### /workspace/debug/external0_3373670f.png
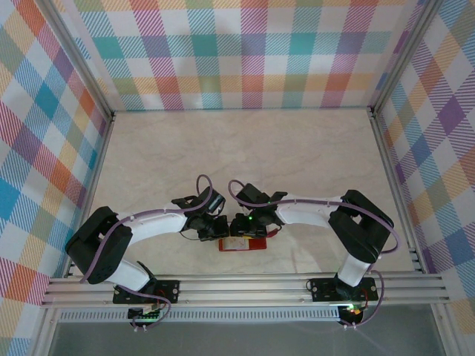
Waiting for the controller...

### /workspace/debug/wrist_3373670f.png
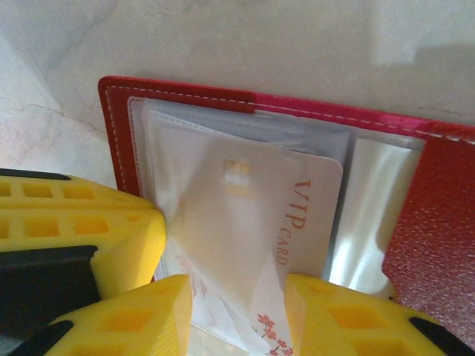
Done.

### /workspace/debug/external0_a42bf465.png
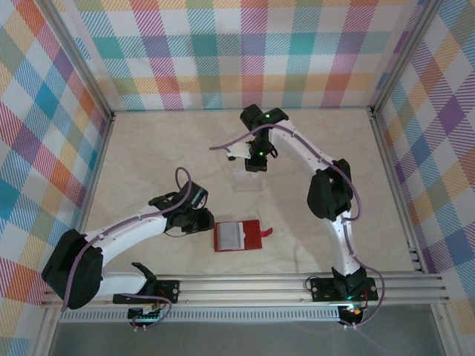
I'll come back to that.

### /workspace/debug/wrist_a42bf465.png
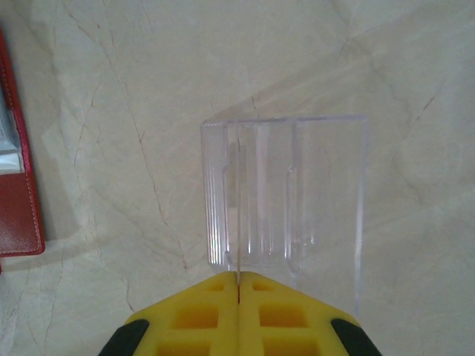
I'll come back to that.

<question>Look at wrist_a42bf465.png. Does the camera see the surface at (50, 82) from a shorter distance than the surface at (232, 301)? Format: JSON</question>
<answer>{"value": false}</answer>
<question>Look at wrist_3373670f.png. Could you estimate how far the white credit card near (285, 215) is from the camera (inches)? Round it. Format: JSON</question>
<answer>{"value_in": 3}</answer>
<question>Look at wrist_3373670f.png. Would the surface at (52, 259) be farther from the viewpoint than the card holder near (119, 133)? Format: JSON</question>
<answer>{"value": false}</answer>
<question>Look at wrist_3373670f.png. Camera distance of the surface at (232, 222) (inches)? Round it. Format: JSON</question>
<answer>{"value_in": 4}</answer>
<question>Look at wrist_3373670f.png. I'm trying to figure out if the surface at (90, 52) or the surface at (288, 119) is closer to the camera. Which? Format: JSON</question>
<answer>{"value": "surface at (288, 119)"}</answer>
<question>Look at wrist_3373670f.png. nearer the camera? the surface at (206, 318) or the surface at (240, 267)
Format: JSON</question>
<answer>{"value": "surface at (240, 267)"}</answer>
